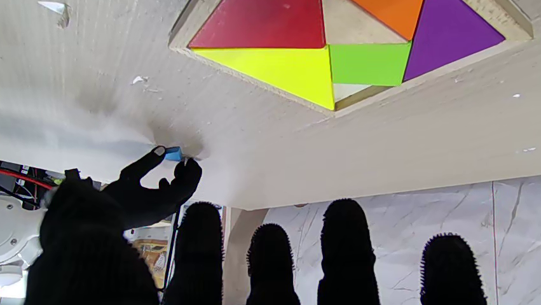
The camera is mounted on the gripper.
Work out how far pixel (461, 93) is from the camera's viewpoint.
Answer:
28 cm
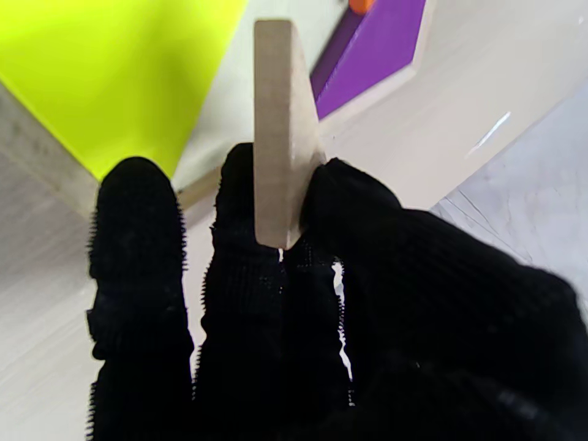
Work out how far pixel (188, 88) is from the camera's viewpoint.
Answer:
9 cm
